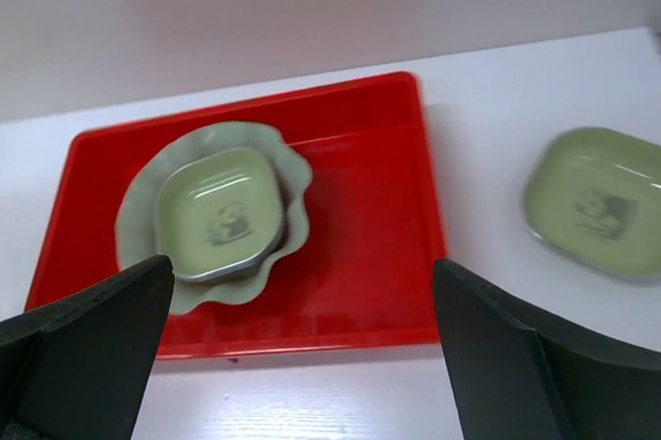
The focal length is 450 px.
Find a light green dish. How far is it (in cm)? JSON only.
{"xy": [599, 193], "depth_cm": 45.7}
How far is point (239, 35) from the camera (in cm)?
56.6
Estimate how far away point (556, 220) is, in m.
0.45
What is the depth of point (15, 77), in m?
0.65
